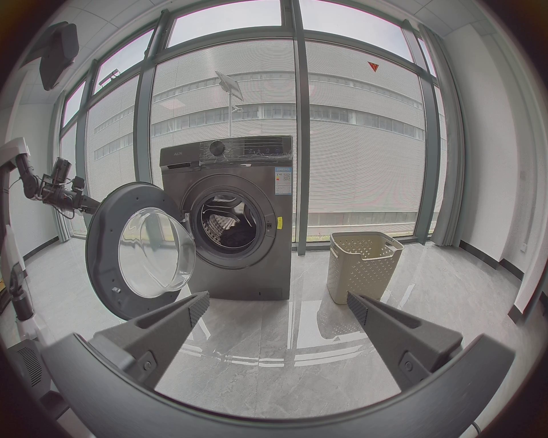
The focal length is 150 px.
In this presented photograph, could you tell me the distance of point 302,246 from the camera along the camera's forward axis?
124.0 cm

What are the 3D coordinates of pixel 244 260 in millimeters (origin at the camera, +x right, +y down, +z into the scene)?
(-144, 199, 689)

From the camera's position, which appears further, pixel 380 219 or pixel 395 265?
pixel 380 219

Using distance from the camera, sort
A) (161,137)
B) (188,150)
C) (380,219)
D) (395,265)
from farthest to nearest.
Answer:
(380,219)
(161,137)
(395,265)
(188,150)

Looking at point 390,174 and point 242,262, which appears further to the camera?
point 390,174

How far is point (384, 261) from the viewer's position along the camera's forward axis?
0.62 m

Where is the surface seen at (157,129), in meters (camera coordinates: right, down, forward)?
(-1.104, -0.855, 1.042)

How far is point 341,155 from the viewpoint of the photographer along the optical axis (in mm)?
1123

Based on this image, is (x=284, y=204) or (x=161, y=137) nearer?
(x=284, y=204)

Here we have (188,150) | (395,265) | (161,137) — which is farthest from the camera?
(161,137)

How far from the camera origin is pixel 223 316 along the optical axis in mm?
669

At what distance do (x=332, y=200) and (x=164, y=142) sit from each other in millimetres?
1630

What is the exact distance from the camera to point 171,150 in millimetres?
526

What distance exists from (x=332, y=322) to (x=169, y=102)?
2.07m

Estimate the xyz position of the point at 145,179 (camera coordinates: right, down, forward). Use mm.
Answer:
(-1223, -380, 1108)

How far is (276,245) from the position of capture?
2.164 ft

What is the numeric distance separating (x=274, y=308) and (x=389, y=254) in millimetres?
728

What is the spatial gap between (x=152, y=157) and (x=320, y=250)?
1.85 m

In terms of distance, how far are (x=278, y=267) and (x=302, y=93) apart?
1.17 metres

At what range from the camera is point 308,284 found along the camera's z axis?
2.986 feet

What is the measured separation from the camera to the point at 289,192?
0.59 m

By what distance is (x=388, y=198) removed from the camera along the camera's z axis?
124.7 centimetres

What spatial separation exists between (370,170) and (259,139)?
3.705ft
